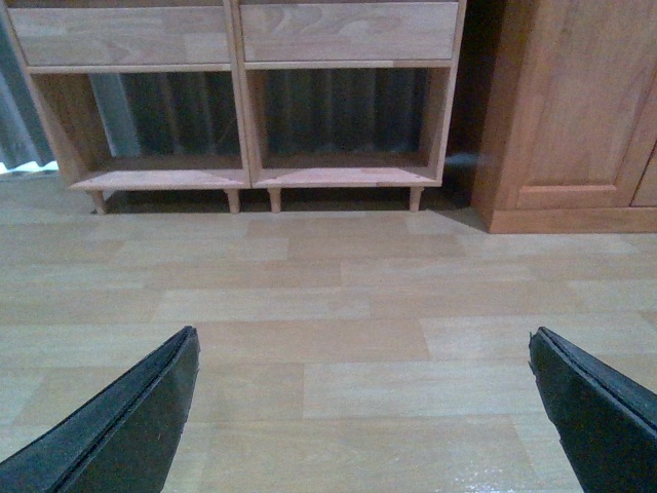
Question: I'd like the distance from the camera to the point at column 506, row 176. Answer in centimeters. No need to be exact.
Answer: ~114 centimeters.

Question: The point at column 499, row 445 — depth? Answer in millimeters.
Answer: ~644 millimeters.

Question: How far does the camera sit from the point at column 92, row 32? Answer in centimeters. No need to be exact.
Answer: ~104 centimeters.

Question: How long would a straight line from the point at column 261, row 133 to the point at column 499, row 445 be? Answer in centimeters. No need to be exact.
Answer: ~111 centimeters.

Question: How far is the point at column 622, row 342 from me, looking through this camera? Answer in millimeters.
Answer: ~841 millimeters.

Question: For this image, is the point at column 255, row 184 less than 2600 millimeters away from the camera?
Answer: Yes.

